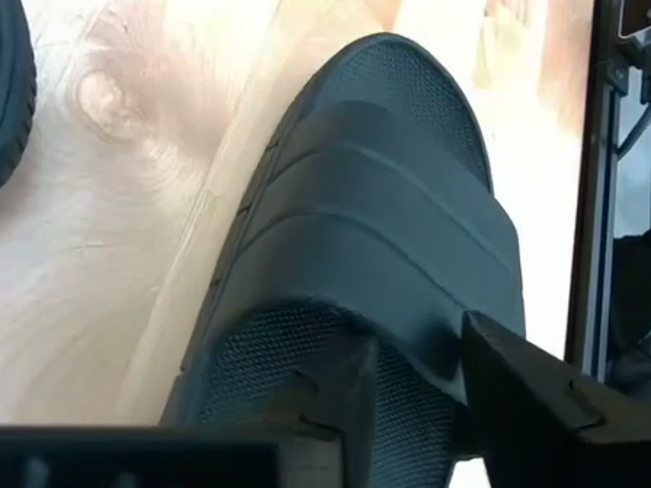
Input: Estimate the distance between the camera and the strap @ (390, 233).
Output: 10.5 cm
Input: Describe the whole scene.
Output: A dark slide sandal with a wide, grooved band rests on a pale wooden surface, with the dark gripper at the bottom of the view close to it. Part of another dark object shows at the left edge. Along the right side there is a dark frame-like edge with darker things beyond it.
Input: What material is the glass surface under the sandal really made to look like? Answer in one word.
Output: Wood
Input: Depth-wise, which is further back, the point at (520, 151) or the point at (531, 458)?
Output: the point at (520, 151)
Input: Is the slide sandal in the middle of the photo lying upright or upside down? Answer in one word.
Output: Upright
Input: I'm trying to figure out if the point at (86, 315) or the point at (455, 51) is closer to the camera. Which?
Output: the point at (86, 315)
